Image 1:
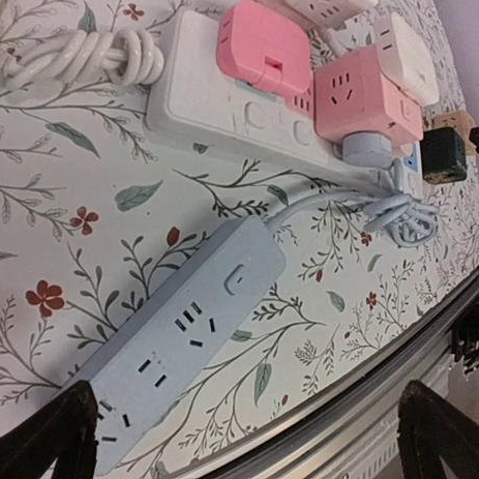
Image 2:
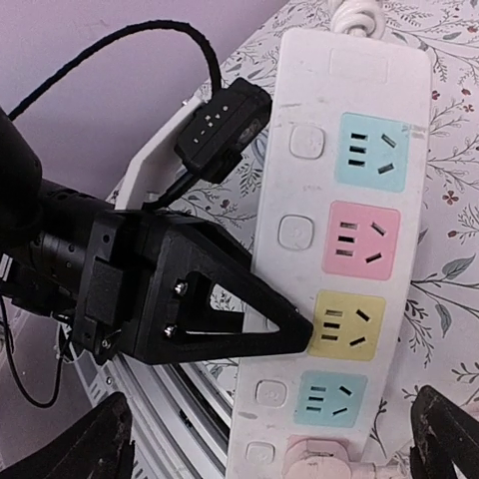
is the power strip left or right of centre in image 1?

left

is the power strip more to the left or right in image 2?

right

